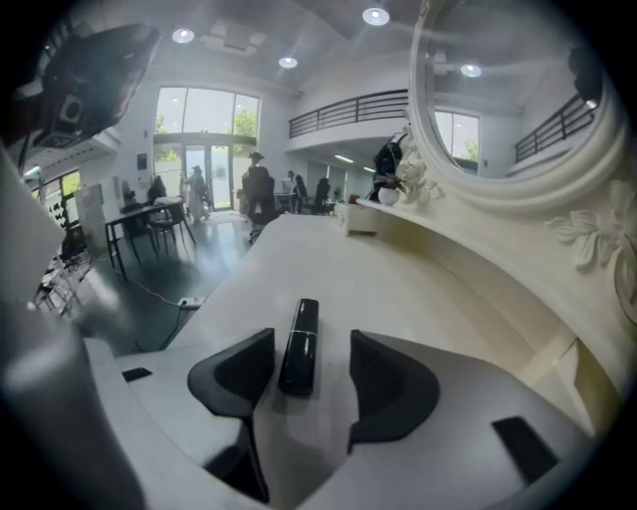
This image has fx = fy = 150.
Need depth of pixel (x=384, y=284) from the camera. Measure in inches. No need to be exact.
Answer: Approx. 8 in.
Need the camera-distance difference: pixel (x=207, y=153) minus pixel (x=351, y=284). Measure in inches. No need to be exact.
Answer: Approx. 127 in.
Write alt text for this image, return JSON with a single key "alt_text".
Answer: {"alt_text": "Wide-angle wrist camera view of a gripper over a white tabletop in a bright, high-ceilinged room with people in the background."}
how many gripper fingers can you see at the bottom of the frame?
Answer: There are two gripper fingers.
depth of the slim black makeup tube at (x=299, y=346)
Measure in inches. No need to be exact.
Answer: Approx. 4 in.
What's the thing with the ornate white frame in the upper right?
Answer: It's a mirror with a carved white frame.
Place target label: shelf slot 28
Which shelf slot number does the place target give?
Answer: The place target is shelf slot 28.
